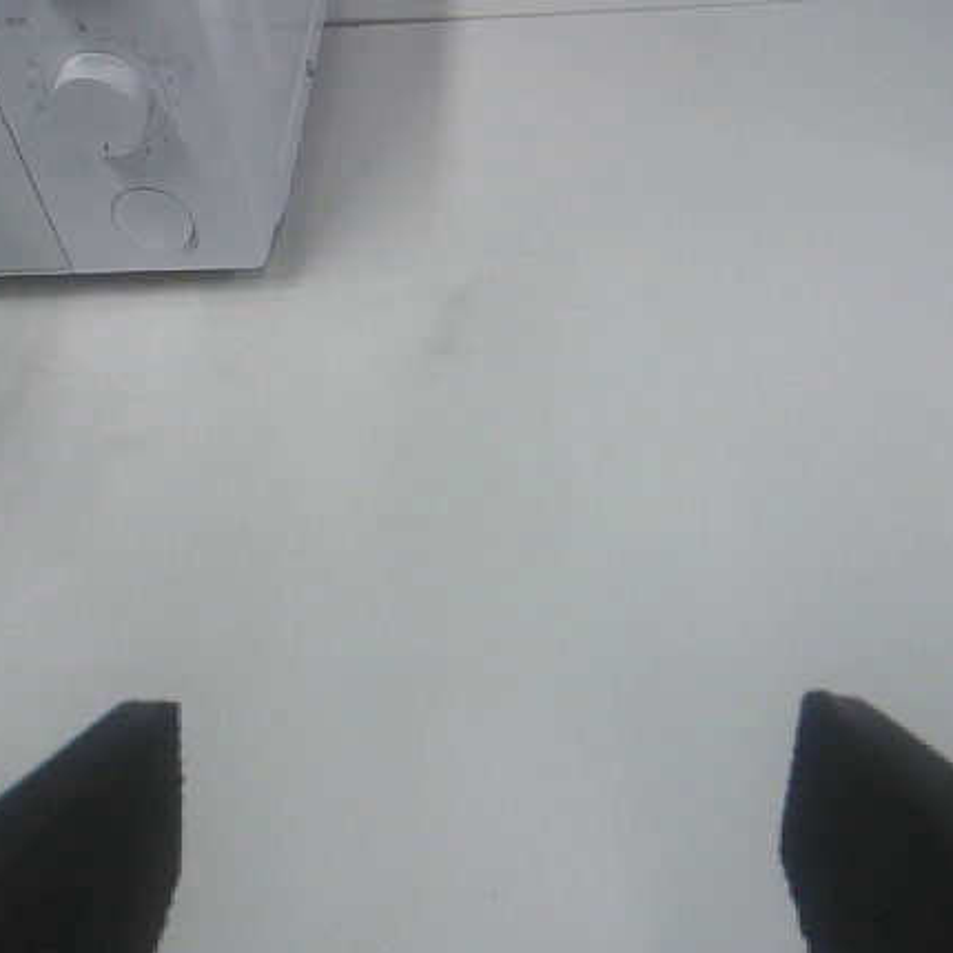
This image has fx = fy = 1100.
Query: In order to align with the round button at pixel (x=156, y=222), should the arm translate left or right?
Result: Left, judging by the image.
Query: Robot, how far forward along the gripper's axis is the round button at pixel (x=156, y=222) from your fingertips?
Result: About 40.0 centimetres along the axis.
